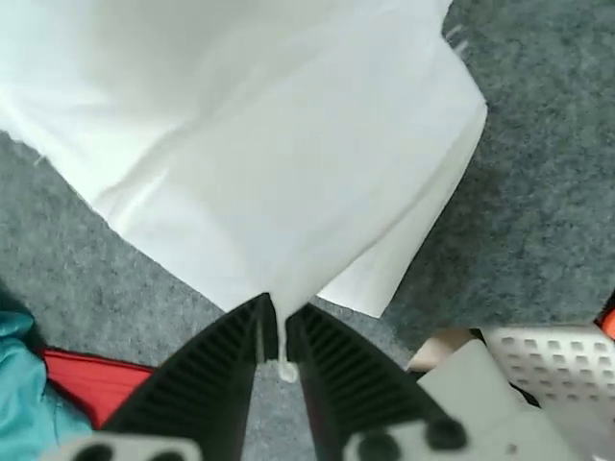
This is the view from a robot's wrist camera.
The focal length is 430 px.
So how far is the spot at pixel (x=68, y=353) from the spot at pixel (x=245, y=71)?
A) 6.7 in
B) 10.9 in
A) 6.7 in
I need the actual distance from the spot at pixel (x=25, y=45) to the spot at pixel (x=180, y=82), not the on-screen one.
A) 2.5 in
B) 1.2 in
A) 2.5 in
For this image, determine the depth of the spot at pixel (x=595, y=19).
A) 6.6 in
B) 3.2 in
A) 6.6 in
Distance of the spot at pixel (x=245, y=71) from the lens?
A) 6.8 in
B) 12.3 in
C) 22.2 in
A) 6.8 in
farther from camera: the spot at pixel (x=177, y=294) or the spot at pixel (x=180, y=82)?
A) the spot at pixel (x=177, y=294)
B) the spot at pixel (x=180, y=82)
A) the spot at pixel (x=177, y=294)
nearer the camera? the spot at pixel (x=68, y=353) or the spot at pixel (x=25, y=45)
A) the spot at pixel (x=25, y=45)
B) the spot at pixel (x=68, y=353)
A) the spot at pixel (x=25, y=45)
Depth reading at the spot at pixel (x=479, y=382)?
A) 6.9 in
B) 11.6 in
A) 6.9 in
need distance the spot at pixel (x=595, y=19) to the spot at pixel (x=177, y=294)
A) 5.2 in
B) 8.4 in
B) 8.4 in
